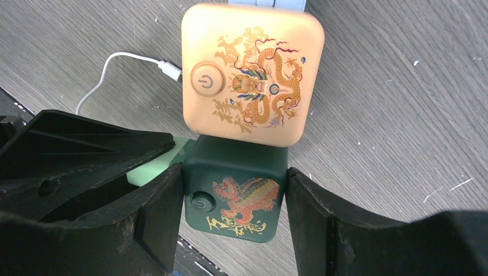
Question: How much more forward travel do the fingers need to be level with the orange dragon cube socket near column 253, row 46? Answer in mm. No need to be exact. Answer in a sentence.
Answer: Along the gripper's pointing direction, the orange dragon cube socket near column 253, row 46 lies ahead of the fingertips by 7 mm.

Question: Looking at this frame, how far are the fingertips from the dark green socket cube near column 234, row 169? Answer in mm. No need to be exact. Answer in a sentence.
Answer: The dark green socket cube near column 234, row 169 sits 23 mm from the gripper's fingertips.

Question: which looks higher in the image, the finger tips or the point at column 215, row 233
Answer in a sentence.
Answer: The finger tips are higher in the image.

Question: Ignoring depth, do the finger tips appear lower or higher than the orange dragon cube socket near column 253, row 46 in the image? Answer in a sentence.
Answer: The finger tips are lower in the image.

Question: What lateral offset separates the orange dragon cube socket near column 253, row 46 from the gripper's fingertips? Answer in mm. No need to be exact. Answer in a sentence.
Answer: The horizontal offset in the image from the tool tip to the orange dragon cube socket near column 253, row 46 is 8 mm to the right.

